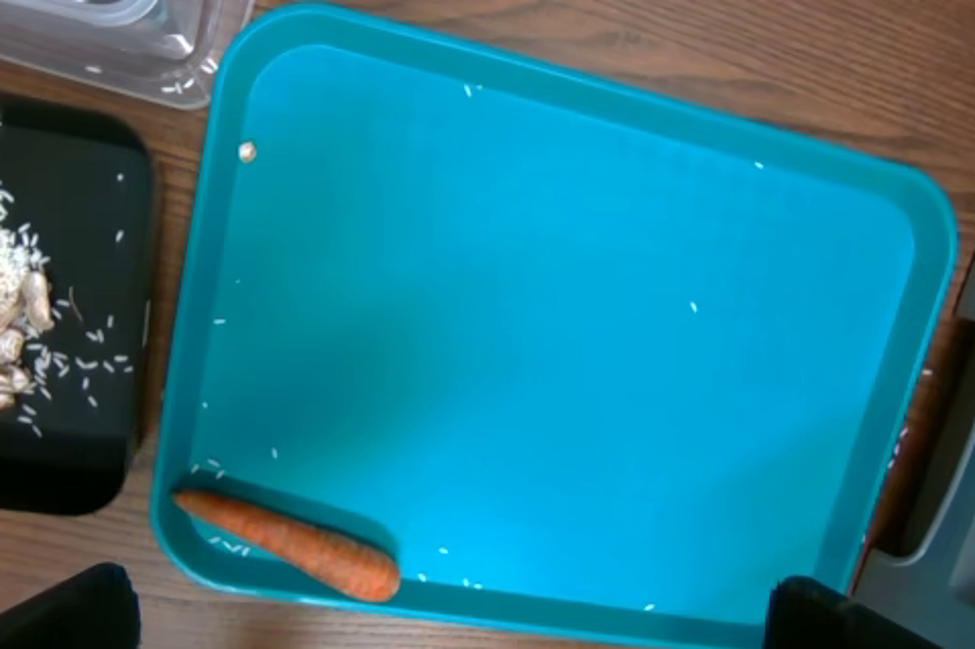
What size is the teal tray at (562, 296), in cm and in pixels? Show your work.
True size ≈ 41.3 cm
Opposite edges: (184, 276), (891, 452)
Size in pixels = √((891 − 184)² + (452 − 276)²) = 729 px
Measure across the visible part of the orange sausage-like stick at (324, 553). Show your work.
True size ≈ 11.7 cm
Opposite edges: (198, 491), (395, 589)
Size in pixels = √((395 − 198)² + (589 − 491)²) = 220 px
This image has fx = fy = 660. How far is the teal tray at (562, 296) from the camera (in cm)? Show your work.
Depth = focal length × true size / size in pixels = 660 × 41.3 / 729 = 37.4 cm
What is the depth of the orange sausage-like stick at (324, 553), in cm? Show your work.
Depth = focal length × true size / size in pixels = 660 × 11.7 / 220 = 35.1 cm
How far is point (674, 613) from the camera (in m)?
0.412
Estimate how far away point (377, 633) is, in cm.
38.9
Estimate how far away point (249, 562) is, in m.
0.365
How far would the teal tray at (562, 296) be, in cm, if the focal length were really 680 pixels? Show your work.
Depth = focal length × true size / size in pixels = 680 × 41.3 / 729 = 38.5 cm
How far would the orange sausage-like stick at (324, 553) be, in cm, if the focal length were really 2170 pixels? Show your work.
Depth = focal length × true size / size in pixels = 2170 × 11.7 / 220 = 115.4 cm
